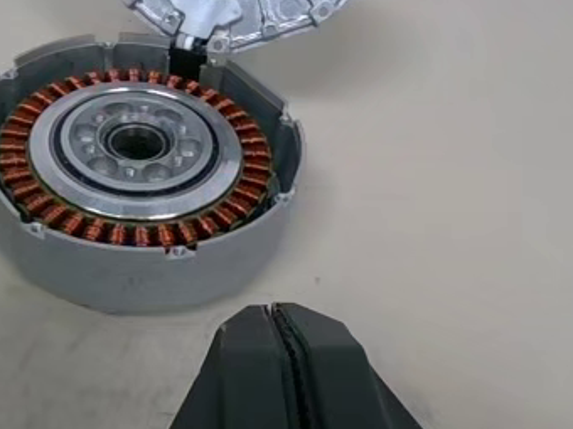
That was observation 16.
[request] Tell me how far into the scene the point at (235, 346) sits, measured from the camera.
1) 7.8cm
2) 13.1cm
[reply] 1
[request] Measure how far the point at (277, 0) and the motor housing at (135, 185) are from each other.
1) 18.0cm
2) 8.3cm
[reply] 2
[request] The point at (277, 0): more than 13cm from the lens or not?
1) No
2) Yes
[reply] 2
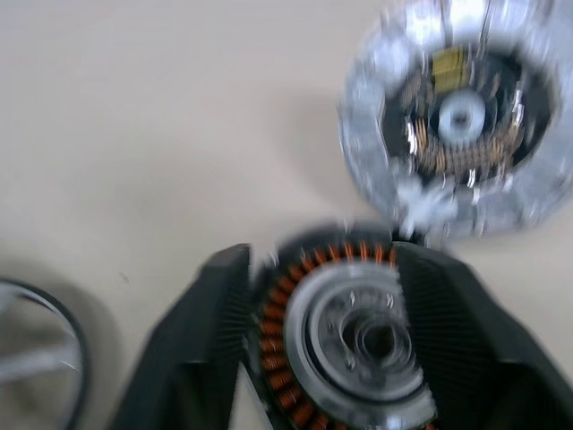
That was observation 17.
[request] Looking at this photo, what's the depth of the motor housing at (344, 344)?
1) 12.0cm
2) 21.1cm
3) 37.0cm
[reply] 1
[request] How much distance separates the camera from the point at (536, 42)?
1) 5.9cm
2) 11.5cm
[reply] 2
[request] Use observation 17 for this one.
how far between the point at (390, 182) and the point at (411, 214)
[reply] 1.5cm
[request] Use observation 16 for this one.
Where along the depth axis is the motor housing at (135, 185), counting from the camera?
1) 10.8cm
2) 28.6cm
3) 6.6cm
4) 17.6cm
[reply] 4
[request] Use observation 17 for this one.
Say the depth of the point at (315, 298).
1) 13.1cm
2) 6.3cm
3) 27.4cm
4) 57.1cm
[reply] 1
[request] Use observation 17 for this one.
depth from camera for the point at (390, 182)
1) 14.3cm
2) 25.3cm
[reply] 1
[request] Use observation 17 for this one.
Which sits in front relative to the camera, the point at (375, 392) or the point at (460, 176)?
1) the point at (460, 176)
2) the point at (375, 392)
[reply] 2
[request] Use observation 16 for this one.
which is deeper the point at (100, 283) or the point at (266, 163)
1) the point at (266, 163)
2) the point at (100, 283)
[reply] 1
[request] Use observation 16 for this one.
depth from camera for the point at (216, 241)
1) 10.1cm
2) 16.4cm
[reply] 2
